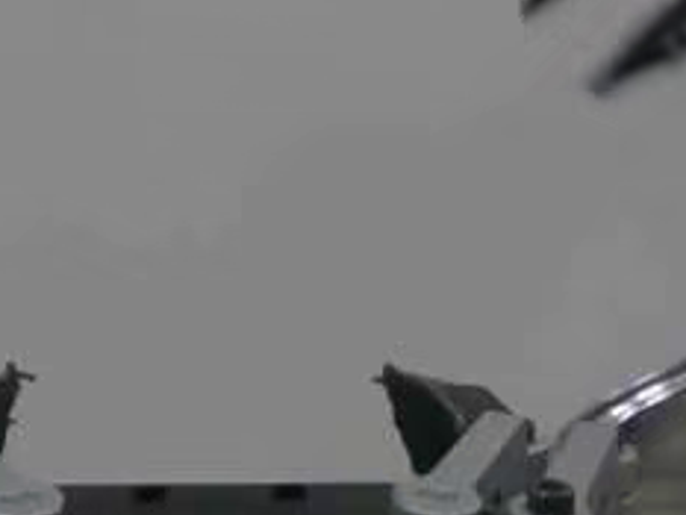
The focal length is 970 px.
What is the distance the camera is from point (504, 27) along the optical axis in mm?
721

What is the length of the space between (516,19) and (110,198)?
320mm

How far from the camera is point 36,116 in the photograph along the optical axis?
0.632 metres

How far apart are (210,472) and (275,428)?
52mm

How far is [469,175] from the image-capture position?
709 mm

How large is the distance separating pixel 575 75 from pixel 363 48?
0.155 metres

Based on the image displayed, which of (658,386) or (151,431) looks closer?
(658,386)

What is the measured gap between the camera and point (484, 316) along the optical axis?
70.4 cm

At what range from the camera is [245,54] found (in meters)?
0.672

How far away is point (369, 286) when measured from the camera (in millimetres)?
687

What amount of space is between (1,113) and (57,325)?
5.86 inches

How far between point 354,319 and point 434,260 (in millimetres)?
70

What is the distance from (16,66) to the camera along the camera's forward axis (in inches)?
24.77

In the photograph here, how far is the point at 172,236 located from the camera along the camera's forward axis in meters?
0.654

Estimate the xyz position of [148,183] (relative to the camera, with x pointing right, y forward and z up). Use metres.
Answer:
(-0.133, 0.651, 0.050)

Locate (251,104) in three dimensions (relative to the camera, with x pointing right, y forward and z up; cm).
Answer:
(-6.5, 67.1, 10.7)

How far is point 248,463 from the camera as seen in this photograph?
2.168 ft

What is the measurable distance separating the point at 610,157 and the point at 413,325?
0.617ft

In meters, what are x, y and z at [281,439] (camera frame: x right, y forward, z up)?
(-0.044, 0.666, -0.121)

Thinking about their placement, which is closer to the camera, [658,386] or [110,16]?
[658,386]
